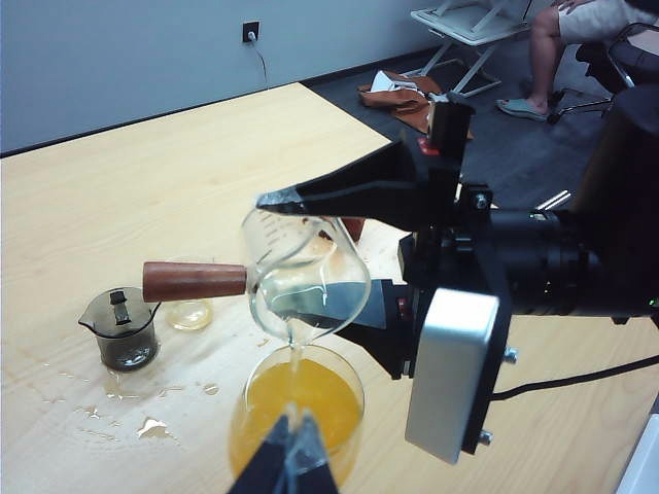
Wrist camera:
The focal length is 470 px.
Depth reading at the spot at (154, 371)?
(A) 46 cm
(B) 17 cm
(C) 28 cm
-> (A)
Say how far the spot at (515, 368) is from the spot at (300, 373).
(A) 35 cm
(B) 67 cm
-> (A)
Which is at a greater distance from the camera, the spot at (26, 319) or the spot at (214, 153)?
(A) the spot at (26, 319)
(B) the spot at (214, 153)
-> (B)
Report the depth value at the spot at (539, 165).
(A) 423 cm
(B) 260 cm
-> (B)
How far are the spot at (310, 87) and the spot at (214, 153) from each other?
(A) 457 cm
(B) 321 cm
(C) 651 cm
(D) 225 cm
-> (D)
